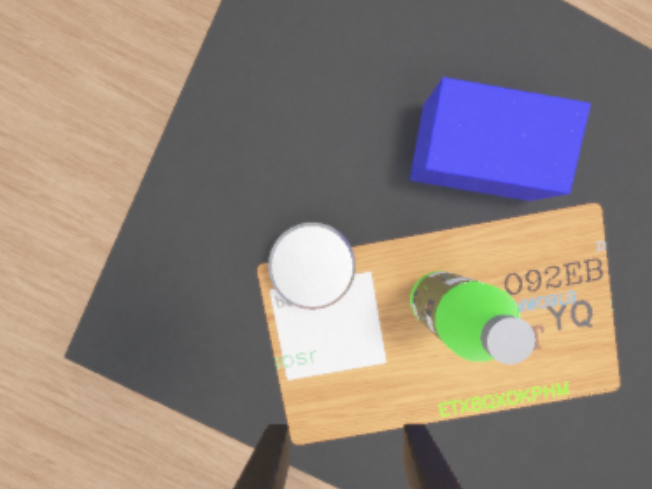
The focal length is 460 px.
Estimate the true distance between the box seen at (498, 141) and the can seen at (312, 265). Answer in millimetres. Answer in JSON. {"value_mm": 195}
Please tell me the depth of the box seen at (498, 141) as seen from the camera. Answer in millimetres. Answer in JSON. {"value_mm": 393}
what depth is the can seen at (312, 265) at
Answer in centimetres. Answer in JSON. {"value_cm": 44.0}
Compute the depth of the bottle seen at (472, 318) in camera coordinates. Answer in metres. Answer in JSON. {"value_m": 0.312}
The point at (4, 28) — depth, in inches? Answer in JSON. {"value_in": 50.0}
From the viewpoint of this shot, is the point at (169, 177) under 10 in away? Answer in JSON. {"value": false}
